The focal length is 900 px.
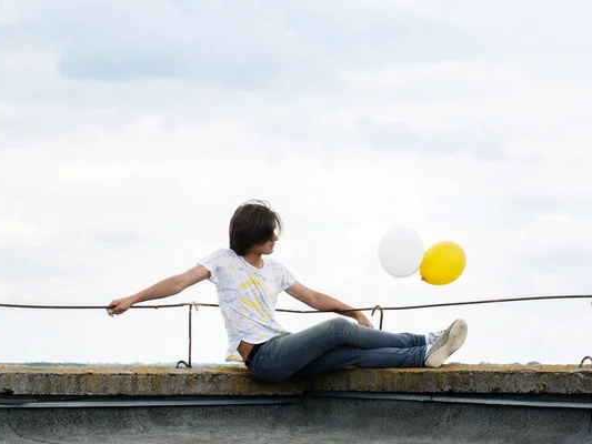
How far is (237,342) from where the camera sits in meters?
6.11

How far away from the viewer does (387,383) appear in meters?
6.11

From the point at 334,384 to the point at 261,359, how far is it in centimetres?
66

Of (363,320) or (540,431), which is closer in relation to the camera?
(540,431)

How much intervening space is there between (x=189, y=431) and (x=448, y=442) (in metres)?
1.71

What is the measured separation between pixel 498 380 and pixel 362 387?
1.06 m

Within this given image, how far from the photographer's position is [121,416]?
5982 mm

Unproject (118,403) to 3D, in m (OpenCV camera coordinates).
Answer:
(-1.18, 1.20, 5.98)

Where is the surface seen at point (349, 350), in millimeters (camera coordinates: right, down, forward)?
(369, 888, 6224)

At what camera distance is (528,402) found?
214 inches

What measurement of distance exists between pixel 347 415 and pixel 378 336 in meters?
0.61

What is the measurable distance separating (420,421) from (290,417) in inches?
37.8

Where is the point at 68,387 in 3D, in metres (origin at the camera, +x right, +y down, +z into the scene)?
(-1.49, 1.08, 5.89)

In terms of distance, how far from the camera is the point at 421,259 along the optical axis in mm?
6770

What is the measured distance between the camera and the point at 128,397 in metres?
6.06

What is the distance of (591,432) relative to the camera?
5.09 metres

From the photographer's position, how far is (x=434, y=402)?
5.93m

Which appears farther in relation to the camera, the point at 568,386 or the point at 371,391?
the point at 371,391

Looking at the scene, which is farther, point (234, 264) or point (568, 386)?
point (234, 264)

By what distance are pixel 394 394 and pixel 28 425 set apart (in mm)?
2418

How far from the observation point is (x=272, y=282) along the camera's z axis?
20.8ft
